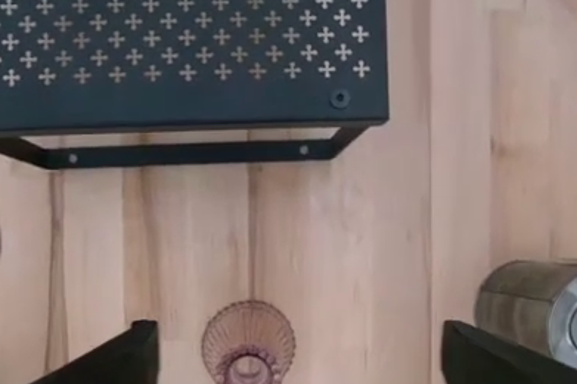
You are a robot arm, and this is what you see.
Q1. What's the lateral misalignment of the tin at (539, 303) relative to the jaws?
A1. right: 0.160 metres

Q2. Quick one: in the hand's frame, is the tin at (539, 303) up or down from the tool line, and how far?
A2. down: 0.068 metres

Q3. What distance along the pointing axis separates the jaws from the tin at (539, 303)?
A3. 0.170 metres

